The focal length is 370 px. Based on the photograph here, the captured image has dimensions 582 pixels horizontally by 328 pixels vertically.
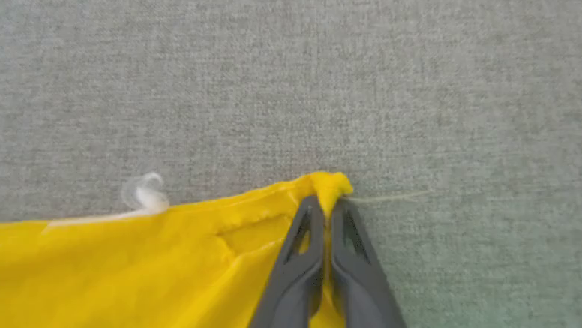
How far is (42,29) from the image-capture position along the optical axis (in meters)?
0.124

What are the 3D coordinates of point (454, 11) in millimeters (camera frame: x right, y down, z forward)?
(51, -48, 111)

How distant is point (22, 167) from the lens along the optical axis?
11.1 centimetres

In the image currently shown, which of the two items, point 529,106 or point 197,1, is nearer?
point 529,106

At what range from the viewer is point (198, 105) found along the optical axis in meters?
0.111

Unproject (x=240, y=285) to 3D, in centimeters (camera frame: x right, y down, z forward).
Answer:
(-1.3, 3.1, 9.5)

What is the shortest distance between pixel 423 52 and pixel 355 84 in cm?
2.3

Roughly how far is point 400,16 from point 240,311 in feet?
0.317

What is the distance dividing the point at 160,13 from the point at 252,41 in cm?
3.2

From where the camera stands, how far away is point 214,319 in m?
0.093

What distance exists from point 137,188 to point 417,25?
9.5 cm

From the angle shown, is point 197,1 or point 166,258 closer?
point 166,258

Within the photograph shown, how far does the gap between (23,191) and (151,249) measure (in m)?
0.043

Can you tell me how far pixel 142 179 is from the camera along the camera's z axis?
106 millimetres

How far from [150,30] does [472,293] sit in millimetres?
121

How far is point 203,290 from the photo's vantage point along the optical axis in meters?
0.096

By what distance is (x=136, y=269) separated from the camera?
9.8cm

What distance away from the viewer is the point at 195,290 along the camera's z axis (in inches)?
3.79

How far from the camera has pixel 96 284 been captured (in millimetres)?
98

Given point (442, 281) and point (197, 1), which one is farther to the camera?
point (197, 1)

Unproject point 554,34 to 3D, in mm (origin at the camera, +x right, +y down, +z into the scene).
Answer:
(81, -40, 105)
